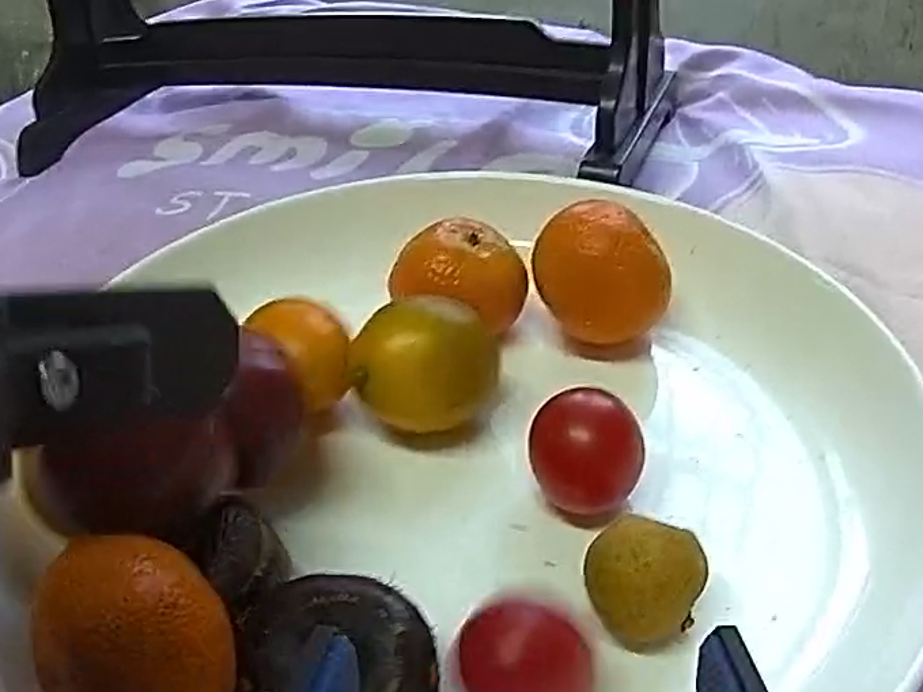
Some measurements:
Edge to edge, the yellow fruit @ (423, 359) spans 0.039 m.
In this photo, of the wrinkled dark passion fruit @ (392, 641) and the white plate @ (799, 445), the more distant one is the white plate.
